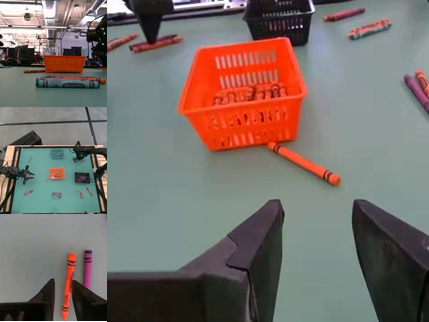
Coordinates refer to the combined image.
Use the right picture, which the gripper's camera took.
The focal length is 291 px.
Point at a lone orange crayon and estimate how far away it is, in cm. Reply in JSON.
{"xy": [305, 165], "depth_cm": 31.0}
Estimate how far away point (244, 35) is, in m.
0.605
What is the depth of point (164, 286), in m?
0.036
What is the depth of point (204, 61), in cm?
37.5
